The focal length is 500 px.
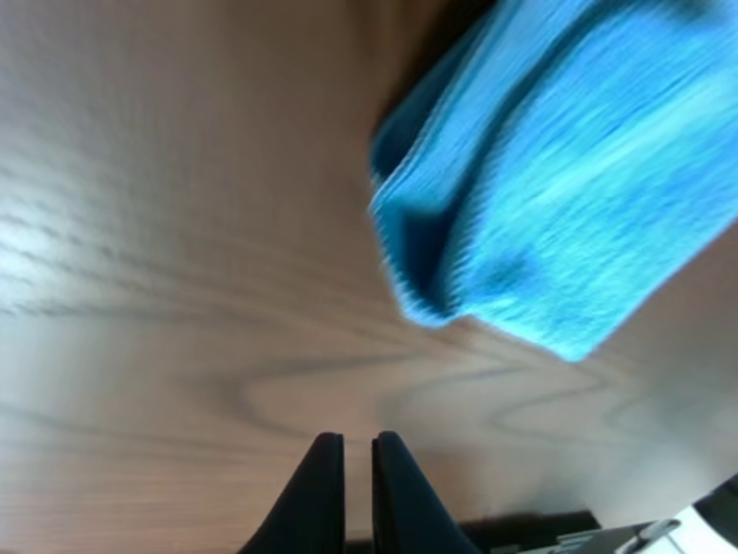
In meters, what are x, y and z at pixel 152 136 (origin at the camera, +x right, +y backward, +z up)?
(-0.060, -0.135, 0.039)

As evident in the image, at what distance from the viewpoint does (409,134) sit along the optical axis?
0.154 metres

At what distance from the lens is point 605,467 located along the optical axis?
50.9 cm

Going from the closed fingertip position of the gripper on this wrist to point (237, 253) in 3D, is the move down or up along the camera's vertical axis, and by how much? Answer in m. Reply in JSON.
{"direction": "up", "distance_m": 0.042}

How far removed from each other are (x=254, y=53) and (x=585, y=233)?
12.9cm

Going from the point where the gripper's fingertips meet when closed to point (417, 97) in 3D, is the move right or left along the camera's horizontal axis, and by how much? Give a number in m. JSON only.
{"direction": "right", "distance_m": 0.019}

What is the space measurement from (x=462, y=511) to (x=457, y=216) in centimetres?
37.0

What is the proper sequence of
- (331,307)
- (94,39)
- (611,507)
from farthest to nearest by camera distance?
1. (611,507)
2. (331,307)
3. (94,39)

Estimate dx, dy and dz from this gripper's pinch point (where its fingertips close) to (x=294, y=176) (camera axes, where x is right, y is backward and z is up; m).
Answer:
(-0.019, -0.065, 0.066)

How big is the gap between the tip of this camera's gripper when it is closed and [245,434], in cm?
16.2

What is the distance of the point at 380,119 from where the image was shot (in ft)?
0.520

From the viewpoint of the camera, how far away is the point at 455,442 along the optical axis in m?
0.337

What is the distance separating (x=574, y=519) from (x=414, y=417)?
0.440 m

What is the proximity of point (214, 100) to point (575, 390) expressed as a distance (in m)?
0.316

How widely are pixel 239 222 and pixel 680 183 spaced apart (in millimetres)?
157

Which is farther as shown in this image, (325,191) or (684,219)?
(684,219)

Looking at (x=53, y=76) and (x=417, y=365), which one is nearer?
(x=53, y=76)

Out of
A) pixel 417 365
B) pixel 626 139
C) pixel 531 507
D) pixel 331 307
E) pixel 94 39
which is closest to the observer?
pixel 94 39

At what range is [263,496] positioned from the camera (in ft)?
0.945

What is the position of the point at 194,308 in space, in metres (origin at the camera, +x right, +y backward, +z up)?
(-0.064, -0.179, -0.011)

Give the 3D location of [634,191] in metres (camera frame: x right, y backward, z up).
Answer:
(0.093, -0.178, 0.030)

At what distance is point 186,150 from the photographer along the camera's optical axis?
0.141 metres

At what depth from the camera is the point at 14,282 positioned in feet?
0.479

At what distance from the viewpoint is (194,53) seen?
12.6cm

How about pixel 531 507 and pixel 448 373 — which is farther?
pixel 531 507

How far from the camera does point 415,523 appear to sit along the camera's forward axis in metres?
0.059
